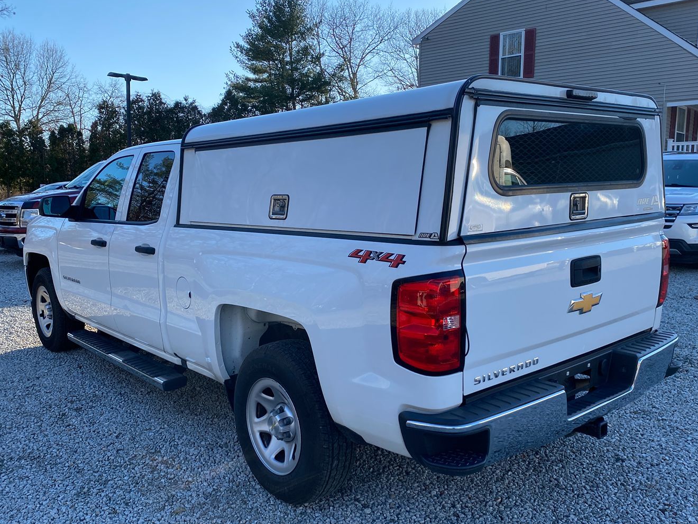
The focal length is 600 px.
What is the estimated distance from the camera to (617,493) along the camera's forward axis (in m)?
3.27

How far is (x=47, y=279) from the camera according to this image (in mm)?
5789

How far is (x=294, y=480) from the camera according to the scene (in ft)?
10.0

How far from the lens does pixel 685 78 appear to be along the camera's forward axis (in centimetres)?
1710

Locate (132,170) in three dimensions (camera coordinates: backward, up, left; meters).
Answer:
(-4.59, 0.70, 1.66)

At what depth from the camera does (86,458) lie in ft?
12.5

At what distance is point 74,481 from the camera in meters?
3.53

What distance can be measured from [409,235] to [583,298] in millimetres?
1072

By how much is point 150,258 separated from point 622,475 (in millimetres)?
3267

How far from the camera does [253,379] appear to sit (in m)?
3.25

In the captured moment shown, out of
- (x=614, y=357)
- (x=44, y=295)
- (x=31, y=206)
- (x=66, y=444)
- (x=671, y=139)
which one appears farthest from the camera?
(x=671, y=139)

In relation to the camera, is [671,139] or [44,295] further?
[671,139]

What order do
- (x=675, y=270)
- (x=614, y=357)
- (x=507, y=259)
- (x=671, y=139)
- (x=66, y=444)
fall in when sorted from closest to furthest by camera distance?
(x=507, y=259), (x=614, y=357), (x=66, y=444), (x=675, y=270), (x=671, y=139)

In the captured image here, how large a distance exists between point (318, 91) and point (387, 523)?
105 feet

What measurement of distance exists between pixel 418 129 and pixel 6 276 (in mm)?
10830

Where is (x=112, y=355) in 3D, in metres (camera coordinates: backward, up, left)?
(-4.62, -0.72, 1.82)

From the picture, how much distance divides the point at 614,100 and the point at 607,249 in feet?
2.88

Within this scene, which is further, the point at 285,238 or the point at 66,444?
the point at 66,444

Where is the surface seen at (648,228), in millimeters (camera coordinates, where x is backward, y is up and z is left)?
(-3508, 199, -1770)

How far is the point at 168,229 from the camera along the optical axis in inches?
157

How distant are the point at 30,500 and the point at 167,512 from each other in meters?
0.81

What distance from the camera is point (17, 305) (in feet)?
28.0
